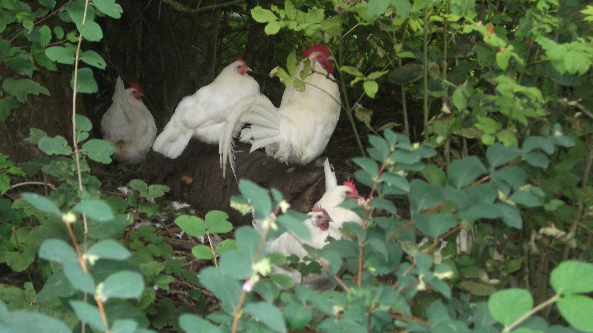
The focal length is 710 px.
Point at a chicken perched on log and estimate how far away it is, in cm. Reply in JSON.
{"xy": [290, 118], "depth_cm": 236.5}
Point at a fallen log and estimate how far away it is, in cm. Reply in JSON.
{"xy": [218, 191], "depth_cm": 237.2}
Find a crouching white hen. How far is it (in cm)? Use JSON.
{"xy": [206, 110], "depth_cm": 246.9}
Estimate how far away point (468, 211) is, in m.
1.151
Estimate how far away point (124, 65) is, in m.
3.027
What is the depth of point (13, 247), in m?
1.537
